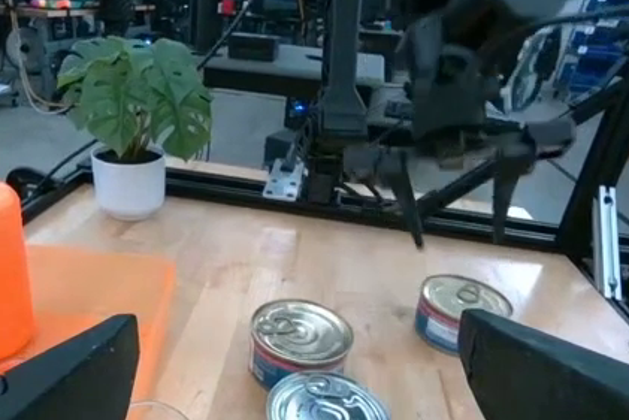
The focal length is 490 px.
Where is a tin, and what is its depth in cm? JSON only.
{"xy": [451, 292], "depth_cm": 47.4}
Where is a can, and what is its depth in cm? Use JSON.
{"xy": [329, 419], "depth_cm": 32.8}
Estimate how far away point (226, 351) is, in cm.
43.2
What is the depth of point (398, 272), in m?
0.588
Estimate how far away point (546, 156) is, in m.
0.376
